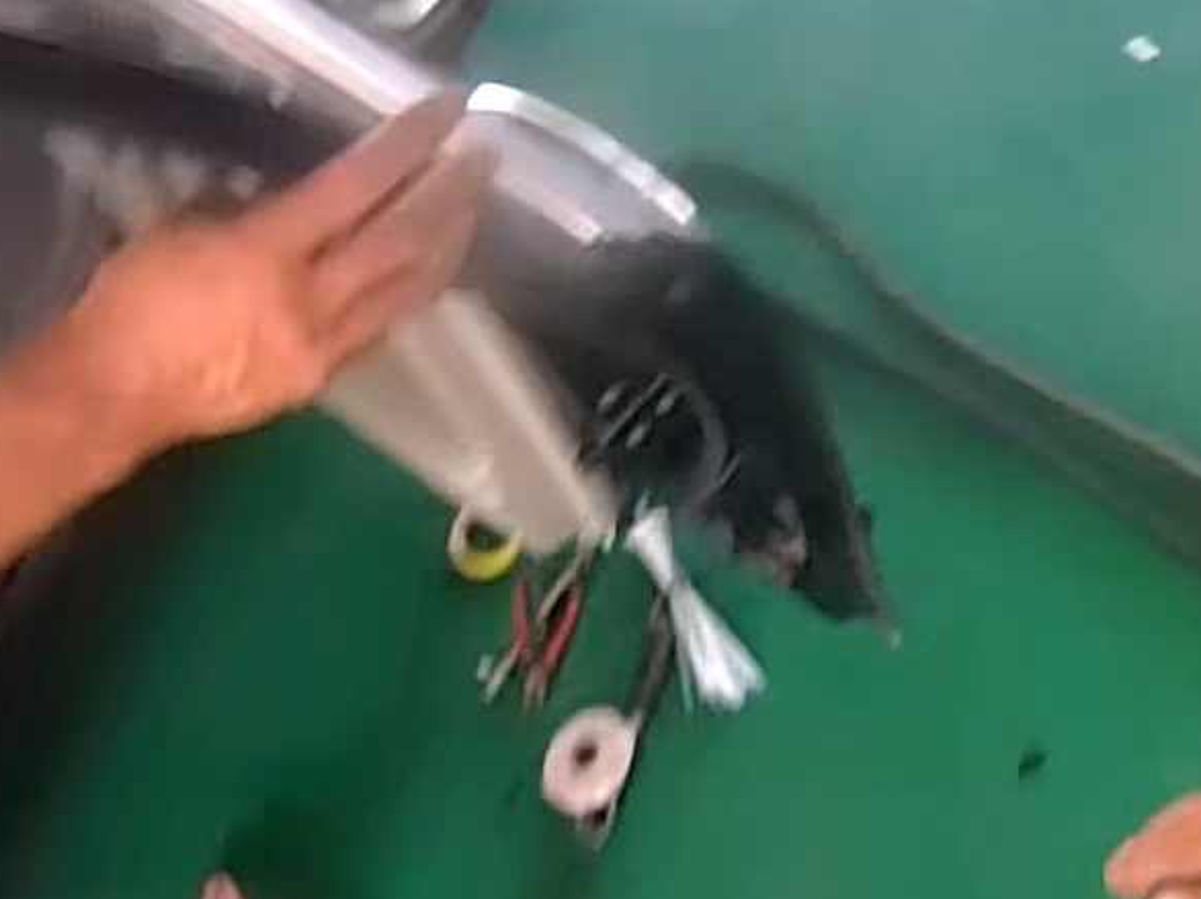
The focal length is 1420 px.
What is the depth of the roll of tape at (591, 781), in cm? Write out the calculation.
Opposite edges: (619, 708), (577, 834)
Physical size ≈ 14.5 cm
Size in the image = sqrt((619 - 577)^2 + (834 - 708)^2) = 133 px
Distance = focal length * physical size / size in the image = 1420 * 14.5 / 133 = 154.8 cm
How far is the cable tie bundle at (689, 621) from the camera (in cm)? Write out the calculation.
Opposite edges: (627, 527), (743, 708)
Physical size ≈ 24.5 cm
Size in the image = sqrt((743 - 627)^2 + (708 - 527)^2) = 215 px
Distance = focal length * physical size / size in the image = 1420 * 24.5 / 215 = 161.8 cm
